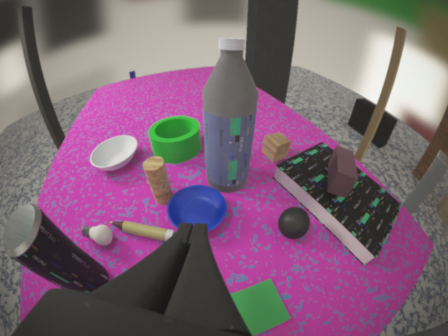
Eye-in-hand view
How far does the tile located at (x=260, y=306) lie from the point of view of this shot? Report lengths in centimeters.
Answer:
16.3 cm
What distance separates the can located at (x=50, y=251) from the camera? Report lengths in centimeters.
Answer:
9.3 cm
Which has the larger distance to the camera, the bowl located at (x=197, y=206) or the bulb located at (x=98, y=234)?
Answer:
The bowl
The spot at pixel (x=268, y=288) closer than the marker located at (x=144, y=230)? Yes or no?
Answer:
Yes
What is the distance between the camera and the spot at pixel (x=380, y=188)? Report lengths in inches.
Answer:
10.1 in
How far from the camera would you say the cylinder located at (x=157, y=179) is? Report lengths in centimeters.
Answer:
23.4 cm
